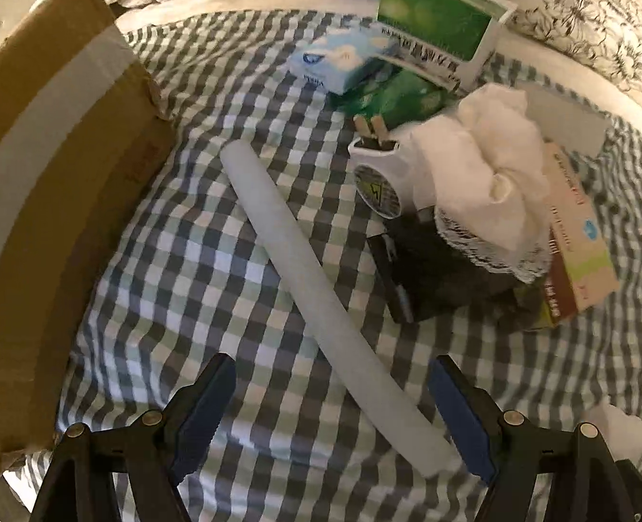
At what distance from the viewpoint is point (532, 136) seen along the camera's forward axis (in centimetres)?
8.4

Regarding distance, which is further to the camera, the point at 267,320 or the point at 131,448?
the point at 267,320

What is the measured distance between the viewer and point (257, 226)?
0.144m

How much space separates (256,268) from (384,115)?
10.1cm

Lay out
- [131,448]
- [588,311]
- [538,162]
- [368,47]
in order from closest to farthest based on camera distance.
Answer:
[131,448] < [538,162] < [588,311] < [368,47]

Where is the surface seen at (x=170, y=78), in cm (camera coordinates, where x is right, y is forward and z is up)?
(-12.9, 19.0, 15.5)

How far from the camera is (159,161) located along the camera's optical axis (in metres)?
0.166

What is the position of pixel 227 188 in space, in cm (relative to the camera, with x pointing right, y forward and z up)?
(-5.2, 15.5, 4.0)

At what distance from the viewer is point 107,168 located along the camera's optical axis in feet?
0.425

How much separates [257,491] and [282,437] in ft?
0.118

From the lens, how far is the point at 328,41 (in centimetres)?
16.9

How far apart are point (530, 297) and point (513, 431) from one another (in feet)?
0.273

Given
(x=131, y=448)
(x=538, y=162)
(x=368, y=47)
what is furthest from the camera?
(x=368, y=47)

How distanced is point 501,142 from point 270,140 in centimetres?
12.4

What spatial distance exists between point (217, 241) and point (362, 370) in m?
0.096

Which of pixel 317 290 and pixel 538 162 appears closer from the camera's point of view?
pixel 538 162

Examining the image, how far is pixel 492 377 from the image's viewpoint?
0.386 feet

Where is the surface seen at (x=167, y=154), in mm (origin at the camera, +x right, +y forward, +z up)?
(-103, 170, 72)

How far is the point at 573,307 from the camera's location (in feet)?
0.342

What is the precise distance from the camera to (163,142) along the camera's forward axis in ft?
0.535

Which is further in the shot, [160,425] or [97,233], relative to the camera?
[97,233]

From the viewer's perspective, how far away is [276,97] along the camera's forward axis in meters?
0.171

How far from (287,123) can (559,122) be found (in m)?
0.200
